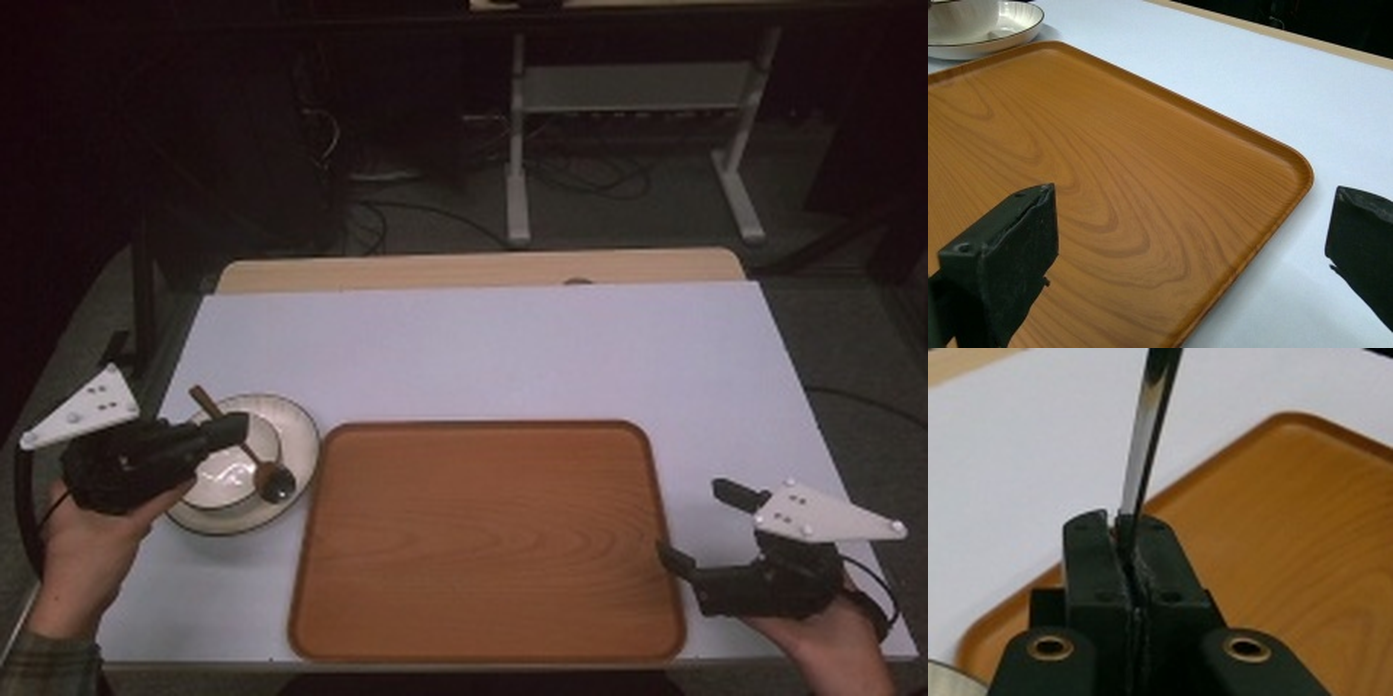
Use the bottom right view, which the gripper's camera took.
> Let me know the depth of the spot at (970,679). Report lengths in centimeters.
about 24.1 cm
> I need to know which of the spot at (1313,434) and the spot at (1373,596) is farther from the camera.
the spot at (1313,434)
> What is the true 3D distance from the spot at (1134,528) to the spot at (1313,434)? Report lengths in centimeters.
about 42.6 cm
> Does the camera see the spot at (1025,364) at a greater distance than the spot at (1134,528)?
yes
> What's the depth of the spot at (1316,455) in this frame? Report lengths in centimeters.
about 47.5 cm
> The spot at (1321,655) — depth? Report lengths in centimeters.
about 32.1 cm
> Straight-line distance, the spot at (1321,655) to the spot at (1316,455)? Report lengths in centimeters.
about 20.1 cm
